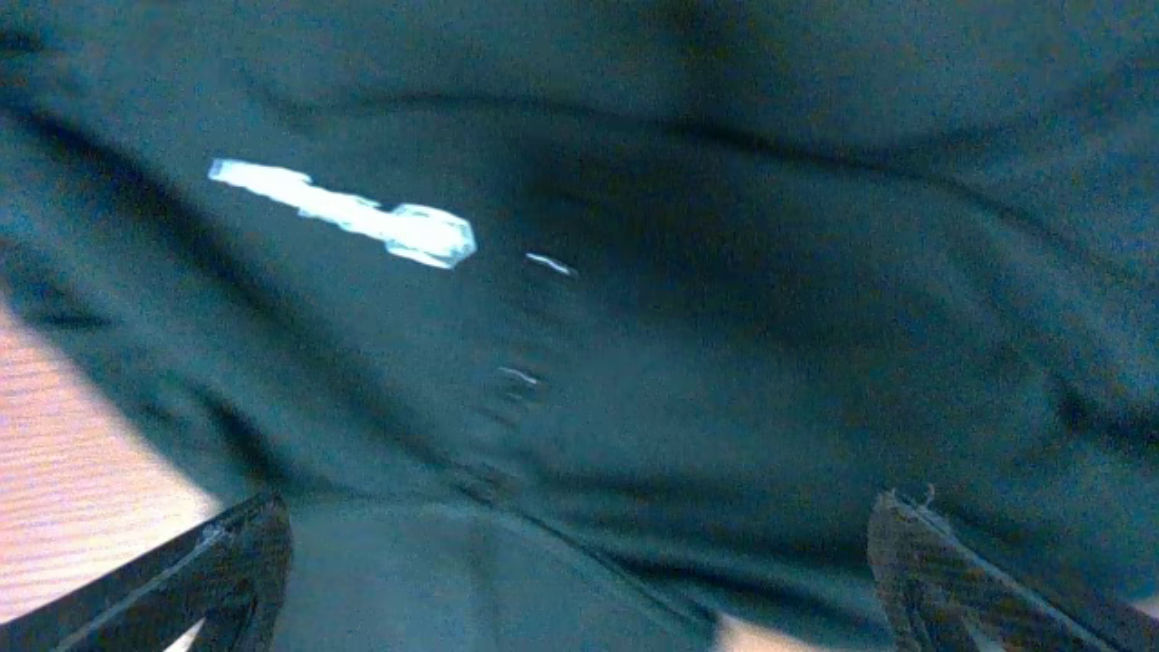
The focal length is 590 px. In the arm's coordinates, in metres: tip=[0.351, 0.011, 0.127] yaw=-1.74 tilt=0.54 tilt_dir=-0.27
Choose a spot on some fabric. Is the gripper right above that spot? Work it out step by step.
Fabric: pixel (794, 306)
Where the gripper would land: (554, 448)
Gap right in the picture: about 0.099 m
Gap up in the picture: about 0.057 m
Picture right, in the arm's axes = (cos(yaw), sin(yaw)) = (cos(-1.74), sin(-1.74)) = (-0.168, -0.986)
Picture up, in the arm's axes = (-sin(yaw), cos(yaw)) = (0.986, -0.168)
Move = gap right * picture right + gap up * picture up = 0.099 * (-0.168, -0.986) + 0.057 * (0.986, -0.168) = (0.040, -0.107) m
Target = tip + move = (0.351, 0.011) + (0.040, -0.107) = (0.391, -0.096) m
Length of the move = sqrt(0.040^2 + (-0.107)^2) = 0.114 m
Lined up (within 0.02 m)? 0.114 >= 0.02, so no
